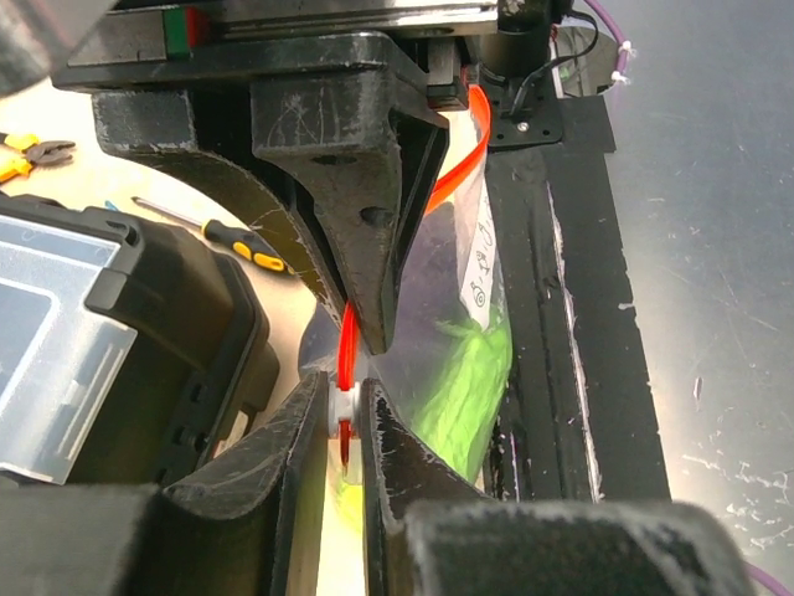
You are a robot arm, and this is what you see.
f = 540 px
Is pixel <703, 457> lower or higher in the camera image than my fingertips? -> lower
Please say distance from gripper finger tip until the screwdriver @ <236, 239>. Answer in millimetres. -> 344
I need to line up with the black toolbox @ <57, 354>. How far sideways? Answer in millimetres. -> left: 128
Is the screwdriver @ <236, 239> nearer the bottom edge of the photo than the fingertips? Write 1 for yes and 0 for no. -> 0
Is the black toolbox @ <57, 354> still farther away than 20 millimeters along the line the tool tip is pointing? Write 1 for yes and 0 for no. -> 1
